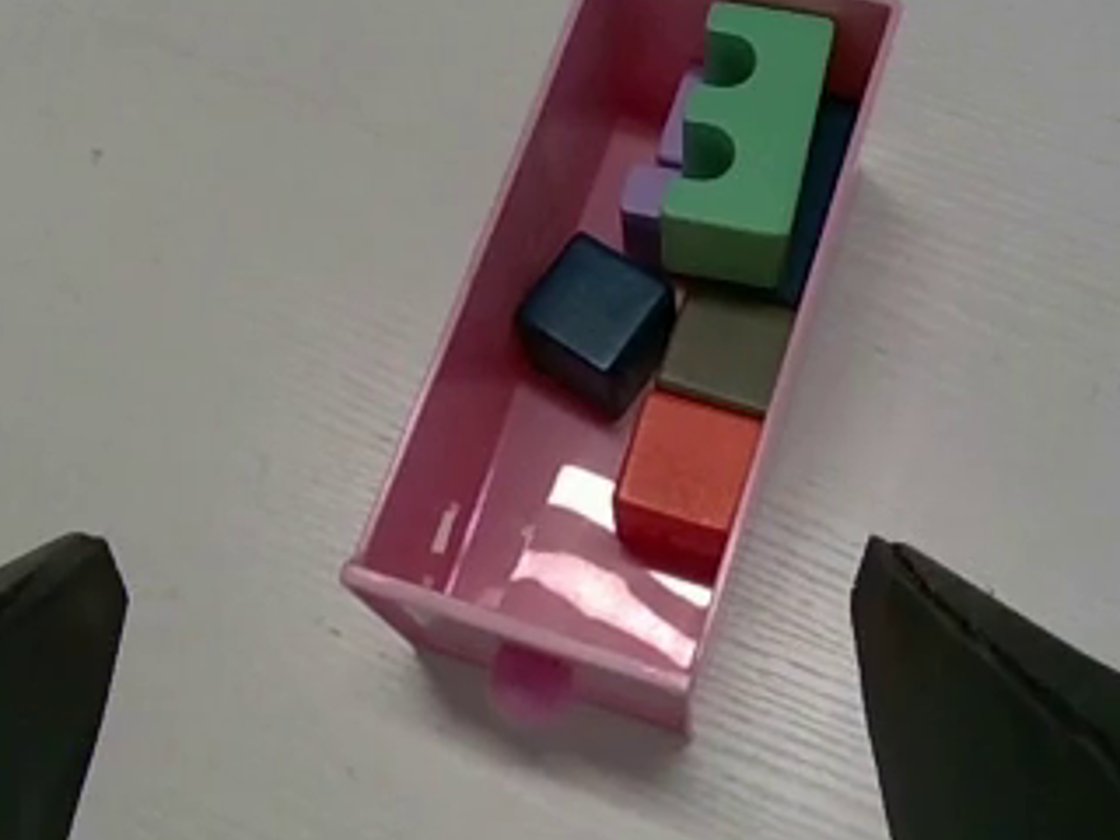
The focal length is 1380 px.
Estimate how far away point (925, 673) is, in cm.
12.7
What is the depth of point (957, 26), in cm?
39.2
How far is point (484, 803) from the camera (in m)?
0.331
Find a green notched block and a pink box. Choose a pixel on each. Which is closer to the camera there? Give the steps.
Green notched block: at (747, 120), depth ≈ 31.4 cm
Pink box: at (491, 558), depth ≈ 35.0 cm
Comparison: 31.4 < 35.0
Answer: green notched block
